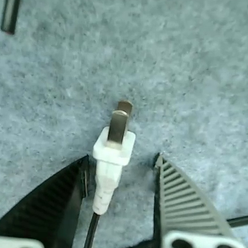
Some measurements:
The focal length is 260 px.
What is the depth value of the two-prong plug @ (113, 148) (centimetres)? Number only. 10.1
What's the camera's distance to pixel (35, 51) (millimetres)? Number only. 99
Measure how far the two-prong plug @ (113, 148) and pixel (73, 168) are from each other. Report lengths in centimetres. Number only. 2.4
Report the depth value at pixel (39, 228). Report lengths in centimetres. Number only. 8.3
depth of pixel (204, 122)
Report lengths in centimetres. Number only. 11.7
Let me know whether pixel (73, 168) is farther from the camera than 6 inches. Nope.
